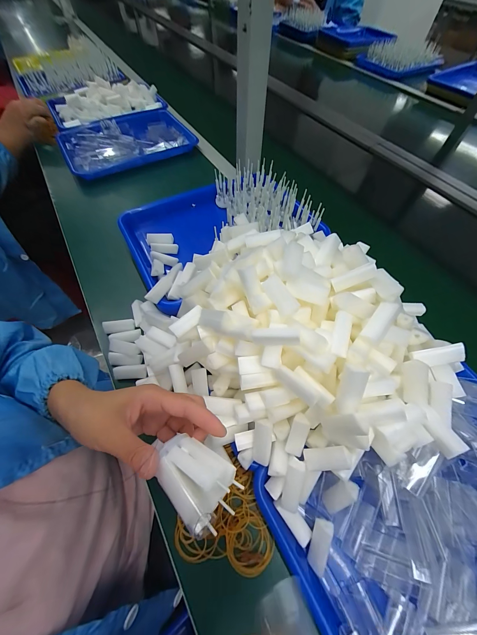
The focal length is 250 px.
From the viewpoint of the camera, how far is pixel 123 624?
0.264 metres

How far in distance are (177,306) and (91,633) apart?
1.109 feet

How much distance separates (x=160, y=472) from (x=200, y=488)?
3.5cm

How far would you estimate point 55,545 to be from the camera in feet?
0.710

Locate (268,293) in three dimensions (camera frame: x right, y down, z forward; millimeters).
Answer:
(32, -26, 263)

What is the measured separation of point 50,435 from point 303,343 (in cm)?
26.5

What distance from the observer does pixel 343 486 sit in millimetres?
259

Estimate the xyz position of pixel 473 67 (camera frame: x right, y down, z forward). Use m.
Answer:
(1.051, -1.119, 1.101)

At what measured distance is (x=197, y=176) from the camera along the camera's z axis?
0.660 meters

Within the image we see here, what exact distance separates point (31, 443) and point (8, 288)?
2.689 ft

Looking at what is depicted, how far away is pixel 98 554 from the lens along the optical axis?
0.858 feet

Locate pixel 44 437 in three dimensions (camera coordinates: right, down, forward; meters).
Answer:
(-0.189, 0.117, 0.239)

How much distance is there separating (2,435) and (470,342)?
6.530 ft

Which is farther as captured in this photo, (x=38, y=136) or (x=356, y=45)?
(x=356, y=45)

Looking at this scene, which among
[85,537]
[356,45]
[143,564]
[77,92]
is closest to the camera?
[85,537]

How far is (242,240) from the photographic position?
33.8 centimetres

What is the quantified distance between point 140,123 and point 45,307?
0.708m

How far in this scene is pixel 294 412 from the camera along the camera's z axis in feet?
0.871

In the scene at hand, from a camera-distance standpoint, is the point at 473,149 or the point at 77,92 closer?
the point at 77,92

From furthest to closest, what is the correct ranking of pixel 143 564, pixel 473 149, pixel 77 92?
pixel 473 149, pixel 77 92, pixel 143 564

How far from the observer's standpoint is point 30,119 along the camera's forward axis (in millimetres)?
689

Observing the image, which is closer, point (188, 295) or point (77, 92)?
point (188, 295)

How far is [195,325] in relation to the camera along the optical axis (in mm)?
289
